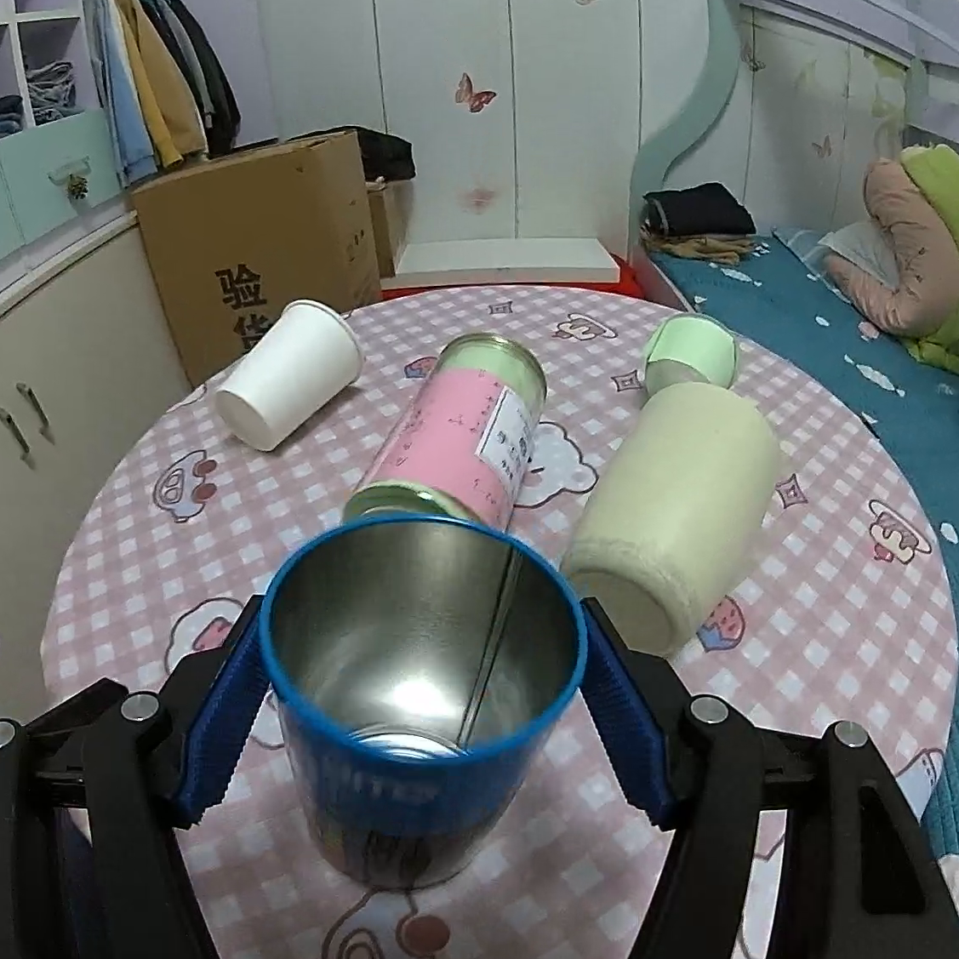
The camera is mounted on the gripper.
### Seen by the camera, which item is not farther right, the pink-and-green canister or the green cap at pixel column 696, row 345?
the pink-and-green canister

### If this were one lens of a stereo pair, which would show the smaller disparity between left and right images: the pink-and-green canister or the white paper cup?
the white paper cup

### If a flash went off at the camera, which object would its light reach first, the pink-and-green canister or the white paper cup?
the pink-and-green canister

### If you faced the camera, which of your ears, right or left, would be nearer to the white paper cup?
right

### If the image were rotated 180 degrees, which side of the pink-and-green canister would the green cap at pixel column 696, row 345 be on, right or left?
left

